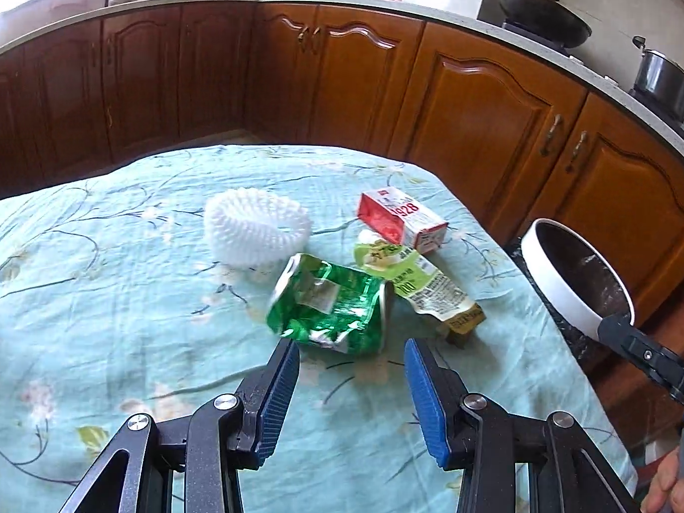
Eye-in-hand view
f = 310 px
the crushed green can depth (from camera) - 0.208 meters
grip width for the crushed green can - 0.072 meters
